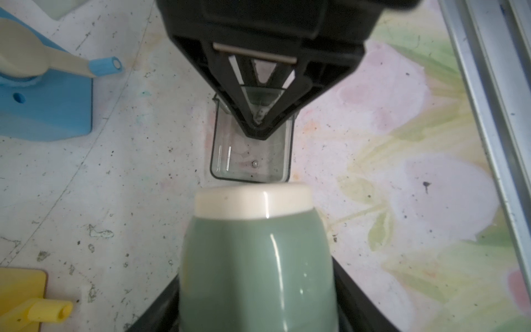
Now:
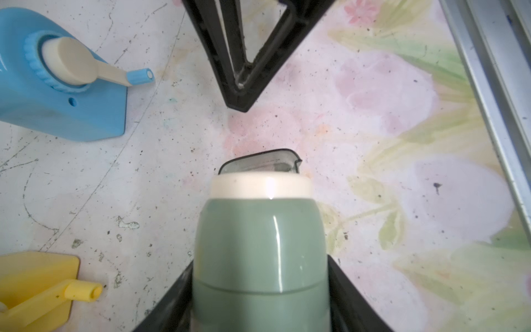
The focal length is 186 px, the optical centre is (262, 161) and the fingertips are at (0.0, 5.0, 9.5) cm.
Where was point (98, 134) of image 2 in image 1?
[59, 133]
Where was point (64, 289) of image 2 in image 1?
[26, 311]
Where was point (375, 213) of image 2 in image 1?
[365, 214]
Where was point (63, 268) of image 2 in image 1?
[27, 285]
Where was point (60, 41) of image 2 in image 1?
out of view
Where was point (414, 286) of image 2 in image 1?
[402, 287]
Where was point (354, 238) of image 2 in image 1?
[343, 240]
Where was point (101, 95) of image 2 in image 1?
[58, 89]
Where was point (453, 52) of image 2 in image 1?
[446, 44]
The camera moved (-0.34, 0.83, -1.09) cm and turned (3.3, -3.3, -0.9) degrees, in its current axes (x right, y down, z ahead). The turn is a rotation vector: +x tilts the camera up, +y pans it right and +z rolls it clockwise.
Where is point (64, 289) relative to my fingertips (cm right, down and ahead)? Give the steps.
Match in image 1: (26, 311)
Lens distortion: small
Corrected for the turn = (26, 311) rotated by (-3.3, 3.3, 0.9) degrees = (40, 314)
Shift in y = 314 - 289 = 25 px
Pixels from centre = 314 - 161 = 153 px
Depth = (focal length * move down - pixels from centre * move ahead) / shift = (186 * 0.83 - 153 * (-1.09)) / 25 = (154.38 - (-166.77)) / 25 = 321.15 / 25 = 12.8 cm
Right of the camera ~ -13.7 cm
Down from the camera ~ 8.3 cm
From the fingertips = (right, down, depth) - fingertips = (-13.7, 8.3, 12.8) - (0.0, 5.0, 9.5) = (-13.7, 3.3, 3.3) cm
Between the fingers? no
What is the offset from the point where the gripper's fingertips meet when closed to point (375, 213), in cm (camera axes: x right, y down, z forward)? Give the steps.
Match in image 1: (365, 214)
Lens distortion: small
Corrected for the turn = (365, 214) rotated by (-3.3, 3.3, 0.9) degrees = (381, 230)
Shift in y = 230 - 213 = 17 px
Pixels from centre = 230 - 161 = 69 px
Depth = (focal length * move down - pixels from centre * move ahead) / shift = (186 * 0.83 - 69 * (-1.09)) / 17 = (154.38 - (-75.21)) / 17 = 229.59 / 17 = 13.5 cm
Right of the camera ~ 8.3 cm
Down from the camera ~ 3.6 cm
From the fingertips = (right, down, depth) - fingertips = (8.3, 3.6, 13.5) - (0.0, 5.0, 9.5) = (8.3, -1.4, 4.0) cm
Between the fingers? no
